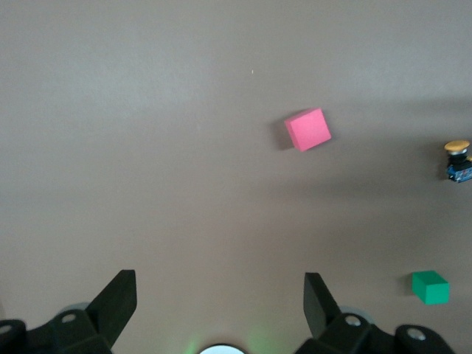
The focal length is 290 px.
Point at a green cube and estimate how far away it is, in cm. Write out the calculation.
Location: (430, 285)
Edges: (431, 271), (431, 304)
Apparent size = 304 - 271 = 33 px
Actual size ≈ 7.2 cm
Depth = focal length × actual size / apparent size = 290 × 7.2 / 33 = 63.3 cm
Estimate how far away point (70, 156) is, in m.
0.584
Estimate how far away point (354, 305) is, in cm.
67.6
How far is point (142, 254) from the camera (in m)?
0.639
